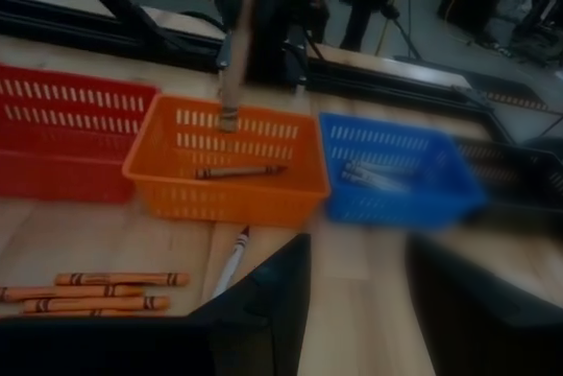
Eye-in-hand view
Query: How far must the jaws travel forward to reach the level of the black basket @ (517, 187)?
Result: Approx. 321 mm.
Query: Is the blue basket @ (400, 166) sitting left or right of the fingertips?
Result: From what I can see, right.
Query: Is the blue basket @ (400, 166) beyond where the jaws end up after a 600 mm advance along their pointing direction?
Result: no
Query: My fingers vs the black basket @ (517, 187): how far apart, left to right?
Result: Best guess: 242 mm right.
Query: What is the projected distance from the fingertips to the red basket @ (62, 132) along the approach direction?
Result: Roughly 222 mm.
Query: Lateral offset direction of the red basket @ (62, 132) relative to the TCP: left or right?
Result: Left for the red basket @ (62, 132).
